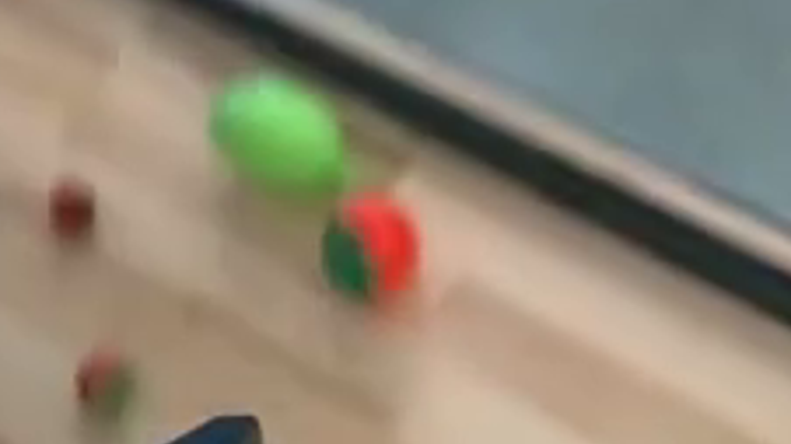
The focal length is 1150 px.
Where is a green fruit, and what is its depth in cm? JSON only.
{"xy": [278, 134], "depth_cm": 53.2}
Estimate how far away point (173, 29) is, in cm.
60.9
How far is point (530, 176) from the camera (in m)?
0.55
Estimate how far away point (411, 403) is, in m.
0.51
